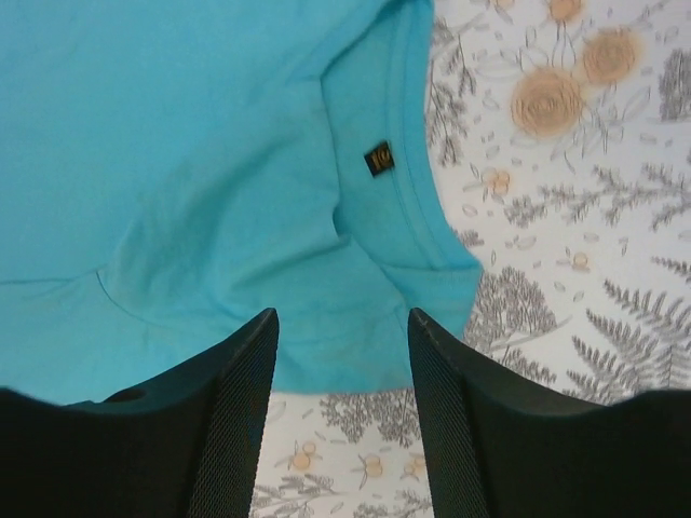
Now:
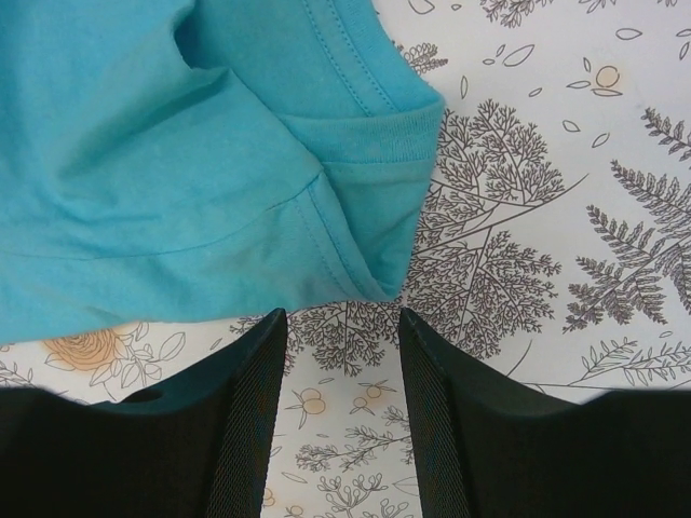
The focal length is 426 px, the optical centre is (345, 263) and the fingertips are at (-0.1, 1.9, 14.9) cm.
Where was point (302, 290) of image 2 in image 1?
[382, 379]
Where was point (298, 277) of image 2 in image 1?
[380, 369]
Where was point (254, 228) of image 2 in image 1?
[356, 333]
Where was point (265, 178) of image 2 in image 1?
[366, 301]
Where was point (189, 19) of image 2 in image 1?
[336, 207]
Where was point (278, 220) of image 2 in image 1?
[373, 329]
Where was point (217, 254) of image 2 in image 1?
[327, 347]
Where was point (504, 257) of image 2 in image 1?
[518, 367]
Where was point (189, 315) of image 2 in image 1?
[299, 387]
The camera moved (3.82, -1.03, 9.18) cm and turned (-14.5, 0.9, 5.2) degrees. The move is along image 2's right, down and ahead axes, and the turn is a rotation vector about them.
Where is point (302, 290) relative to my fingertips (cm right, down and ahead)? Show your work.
In image 1: (382, 379)
Lens distortion: small
Without the rotation = (382, 379) rotated by (14.5, -0.9, -5.2) degrees = (379, 265)
Parallax in x = 379 - 302 = 77 px
Pixels from centre = 379 - 345 = 34 px
Depth = (focal length * move right - pixels from centre * move ahead) / parallax = (426 * 3.82 - 34 * 9.18) / 77 = (1627.32 - 312.12) / 77 = 1315.2 / 77 = 17.1 cm
Right of the camera = (x - centre x) * depth / focal length = (302 - 345) * 17.1 / 426 = -1.7 cm
Down from the camera = (y - centre y) * depth / focal length = (290 - 263) * 17.1 / 426 = 1.1 cm
From the fingertips = (right, down, depth) - fingertips = (-1.7, 1.1, 17.1) - (-0.1, 1.9, 14.9) = (-1.6, -0.8, 2.2) cm
Between the fingers? no
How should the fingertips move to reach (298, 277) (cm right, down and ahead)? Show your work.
In image 1: (380, 369)
Lens distortion: small
Without the rotation = (380, 369) rotated by (14.5, -0.9, -5.2) degrees = (377, 256)
Parallax in x = 377 - 298 = 79 px
Pixels from centre = 377 - 345 = 32 px
Depth = (focal length * move right - pixels from centre * move ahead) / parallax = (426 * 3.82 - 32 * 9.18) / 79 = (1627.32 - 293.76) / 79 = 1333.56 / 79 = 16.9 cm
Right of the camera = (x - centre x) * depth / focal length = (298 - 345) * 16.9 / 426 = -1.9 cm
Down from the camera = (y - centre y) * depth / focal length = (277 - 263) * 16.9 / 426 = 0.6 cm
From the fingertips = (right, down, depth) - fingertips = (-1.9, 0.6, 16.9) - (-0.1, 1.9, 14.9) = (-1.8, -1.3, 2.0) cm
Between the fingers? no
